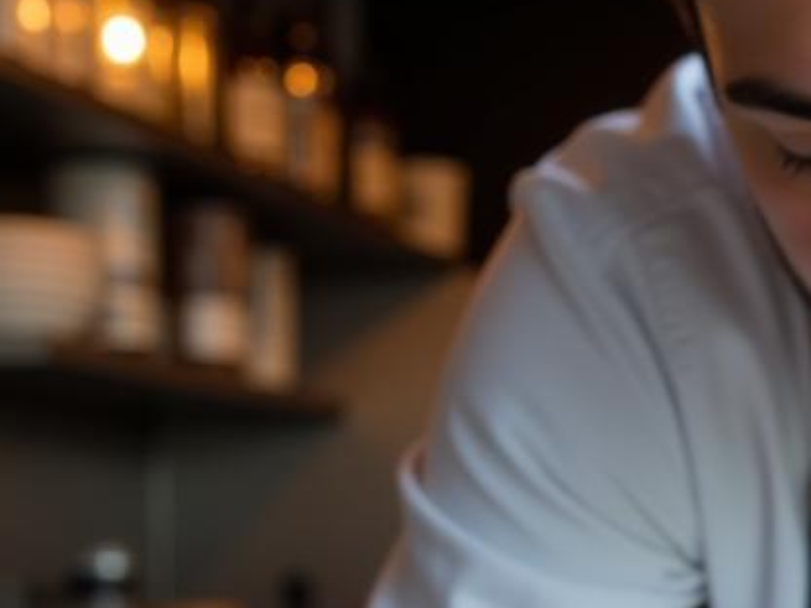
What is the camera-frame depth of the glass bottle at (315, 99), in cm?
413.3
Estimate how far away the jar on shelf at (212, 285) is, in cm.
388.3
